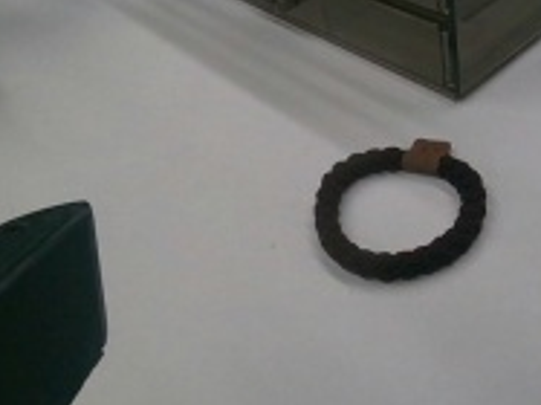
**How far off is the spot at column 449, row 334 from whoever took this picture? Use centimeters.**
17.9 centimeters

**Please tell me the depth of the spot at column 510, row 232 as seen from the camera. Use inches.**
7.7 inches

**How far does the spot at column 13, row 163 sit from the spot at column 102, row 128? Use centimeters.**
4.2 centimeters

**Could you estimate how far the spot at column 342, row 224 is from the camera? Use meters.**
0.218 meters

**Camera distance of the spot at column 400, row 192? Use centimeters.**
22.0 centimeters

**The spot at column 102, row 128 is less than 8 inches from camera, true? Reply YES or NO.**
NO

